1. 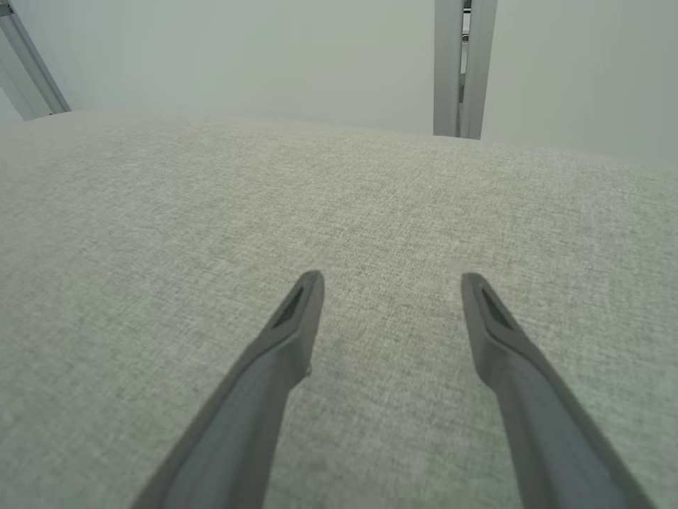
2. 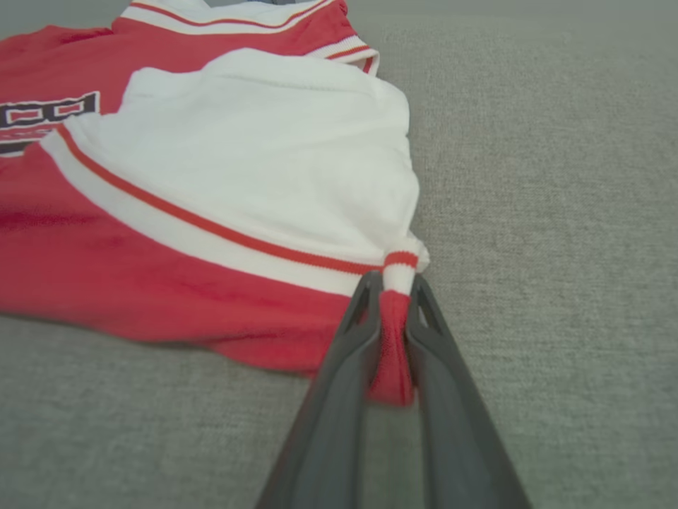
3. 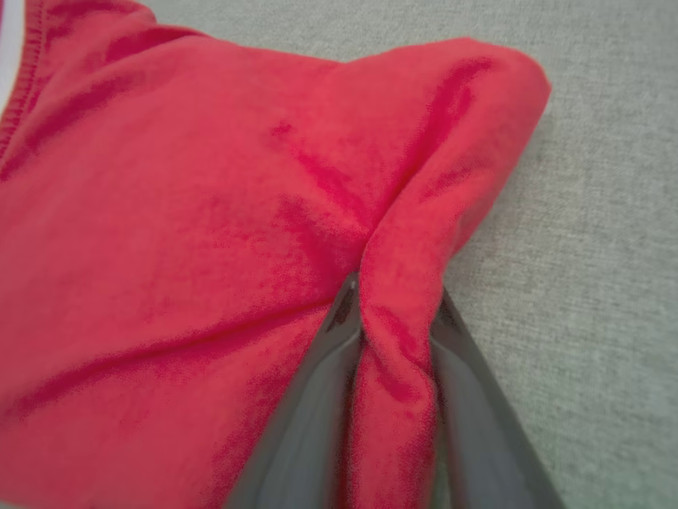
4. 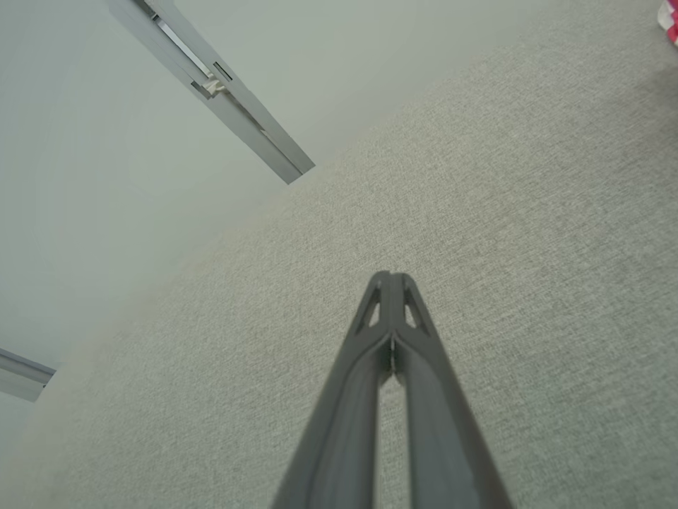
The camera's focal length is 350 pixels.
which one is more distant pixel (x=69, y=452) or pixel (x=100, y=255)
Looks like pixel (x=100, y=255).
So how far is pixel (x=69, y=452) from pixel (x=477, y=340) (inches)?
About 16.7 in, straight-line.
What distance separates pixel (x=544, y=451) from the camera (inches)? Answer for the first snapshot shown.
Approximately 2.2 in.
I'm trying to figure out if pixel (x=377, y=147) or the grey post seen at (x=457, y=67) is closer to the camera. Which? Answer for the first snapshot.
Pixel (x=377, y=147), by the look of it.
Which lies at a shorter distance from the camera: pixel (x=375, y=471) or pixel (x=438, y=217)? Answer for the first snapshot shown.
Pixel (x=375, y=471) is nearer.
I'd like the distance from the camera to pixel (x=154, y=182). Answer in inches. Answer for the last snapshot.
29.1 in.
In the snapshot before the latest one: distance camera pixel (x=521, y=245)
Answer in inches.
Approximately 3.6 in.
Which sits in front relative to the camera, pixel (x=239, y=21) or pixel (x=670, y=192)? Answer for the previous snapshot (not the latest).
Pixel (x=670, y=192).
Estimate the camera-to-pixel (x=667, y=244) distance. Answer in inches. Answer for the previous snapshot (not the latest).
About 3.1 in.
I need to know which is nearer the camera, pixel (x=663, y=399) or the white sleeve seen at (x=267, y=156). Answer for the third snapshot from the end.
Pixel (x=663, y=399), I think.
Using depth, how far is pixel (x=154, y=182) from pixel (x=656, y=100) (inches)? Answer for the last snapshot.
Just about 31.1 in.
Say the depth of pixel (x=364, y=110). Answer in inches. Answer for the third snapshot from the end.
Around 6.0 in.
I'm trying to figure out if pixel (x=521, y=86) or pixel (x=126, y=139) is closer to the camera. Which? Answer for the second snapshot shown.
Pixel (x=126, y=139), it seems.
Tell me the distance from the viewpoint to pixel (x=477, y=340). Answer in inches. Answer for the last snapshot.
It's 6.0 in away.
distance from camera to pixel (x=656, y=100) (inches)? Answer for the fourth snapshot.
Approximately 6.4 in.
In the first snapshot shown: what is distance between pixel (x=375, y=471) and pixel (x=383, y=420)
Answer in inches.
I'd say 0.5 in.
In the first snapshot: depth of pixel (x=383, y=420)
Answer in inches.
Looks like 3.6 in.
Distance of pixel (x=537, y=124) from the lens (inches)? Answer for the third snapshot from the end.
Around 6.2 in.
